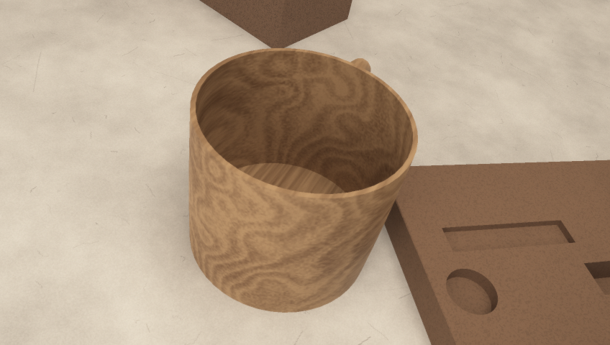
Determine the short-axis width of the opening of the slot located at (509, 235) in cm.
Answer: 1.5
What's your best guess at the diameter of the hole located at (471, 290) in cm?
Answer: 2.5
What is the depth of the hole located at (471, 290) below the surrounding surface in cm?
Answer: 0.7
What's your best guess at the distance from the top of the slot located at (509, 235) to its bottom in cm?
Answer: 0.4
